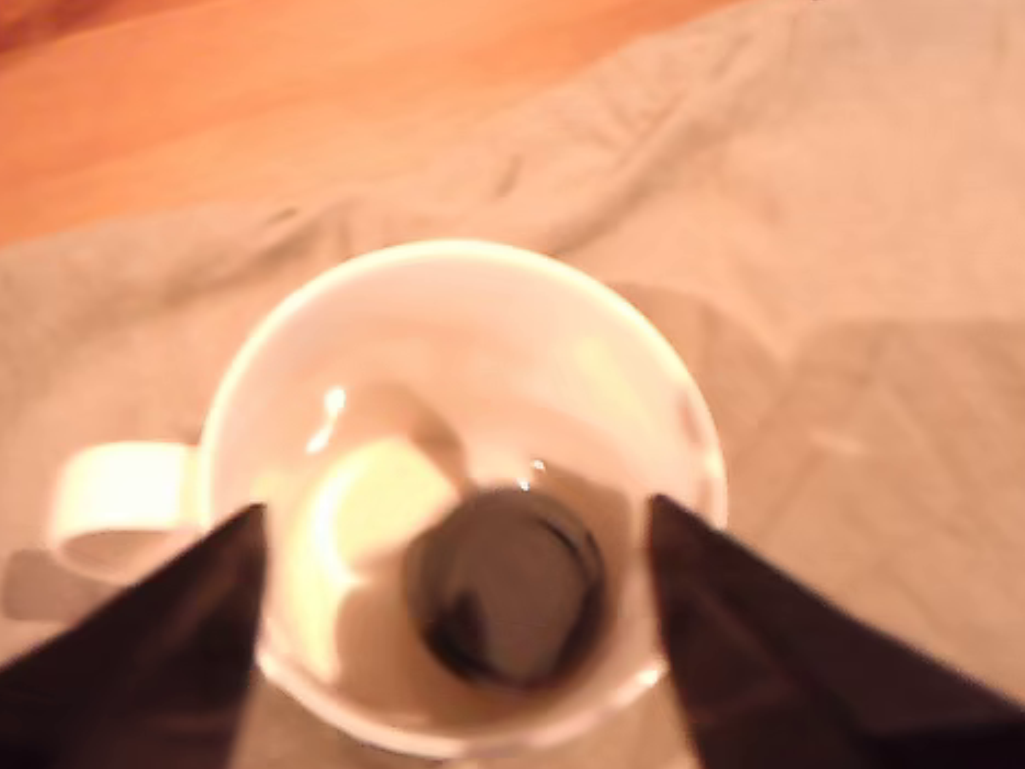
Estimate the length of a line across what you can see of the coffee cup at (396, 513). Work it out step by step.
True size ≈ 8.1 cm
Opposite edges: (290, 692), (548, 259)
Size in the image = √((548 - 290)² + (692 - 259)²) = 504 px
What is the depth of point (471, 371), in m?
0.18
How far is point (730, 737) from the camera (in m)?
0.10
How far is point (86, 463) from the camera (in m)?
0.16
